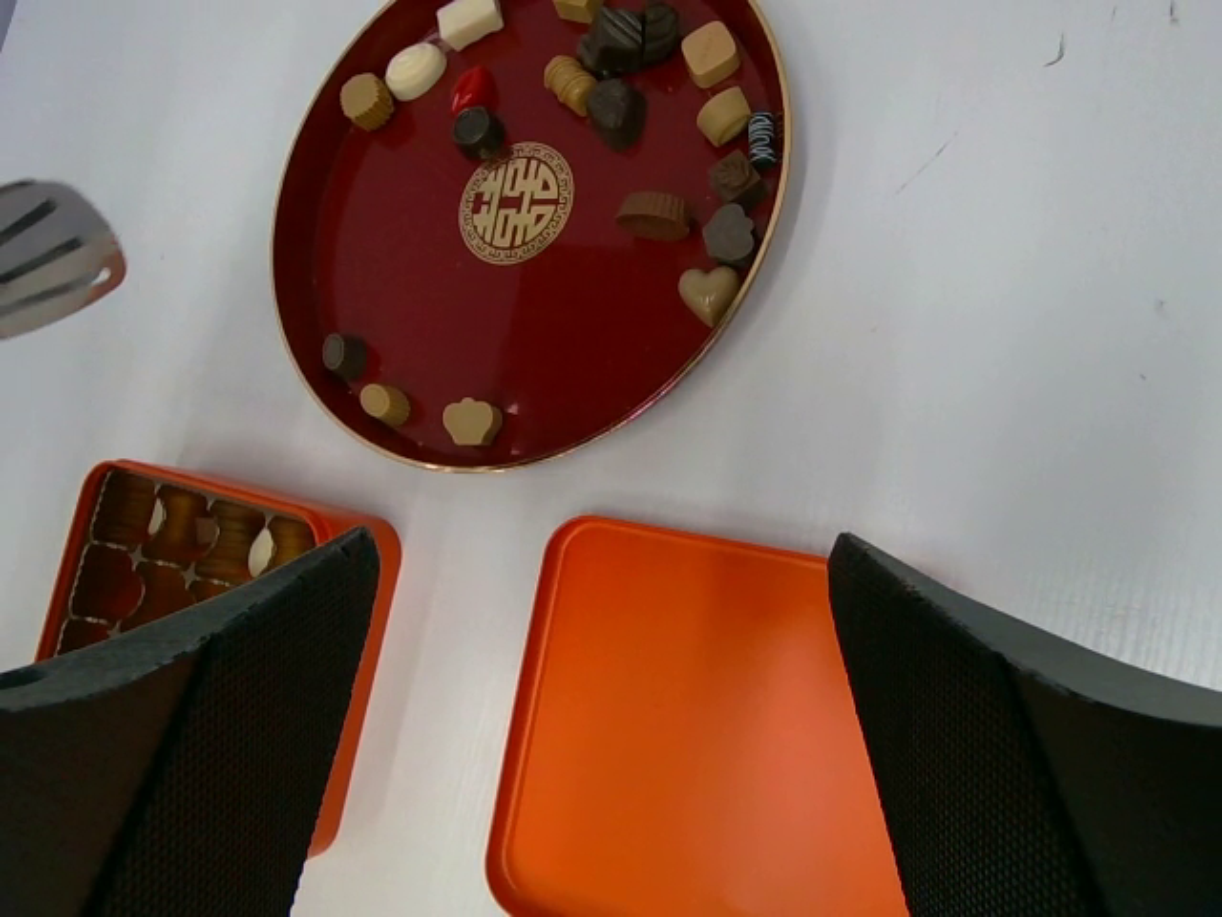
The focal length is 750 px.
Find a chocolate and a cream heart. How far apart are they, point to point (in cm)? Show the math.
Chocolate: at (617, 106), depth: about 37.1 cm
Cream heart: at (711, 291), depth: about 34.2 cm
Gap across the image: about 10.8 cm
Depth gap = 37.1 - 34.2 = 2.9 cm
Distance = sqrt(gap across the image^2 + depth gap^2) = sqrt(10.8^2 + 2.9^2) = 11.2 cm
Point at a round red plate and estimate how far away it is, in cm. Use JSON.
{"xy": [569, 335], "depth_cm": 37.8}
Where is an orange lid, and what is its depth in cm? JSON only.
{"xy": [690, 774], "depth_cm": 32.6}
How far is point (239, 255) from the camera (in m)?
0.48
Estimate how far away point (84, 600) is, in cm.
42.2
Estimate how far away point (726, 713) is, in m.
0.32
